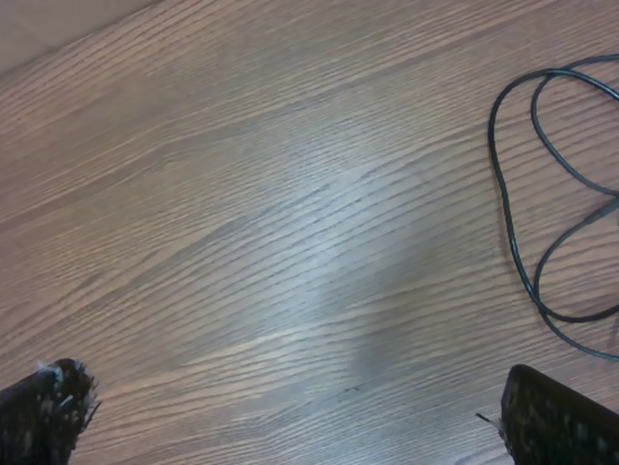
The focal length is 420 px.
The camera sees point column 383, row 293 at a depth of 0.404 m.
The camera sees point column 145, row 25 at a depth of 0.448 m.
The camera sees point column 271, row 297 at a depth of 0.417 m.
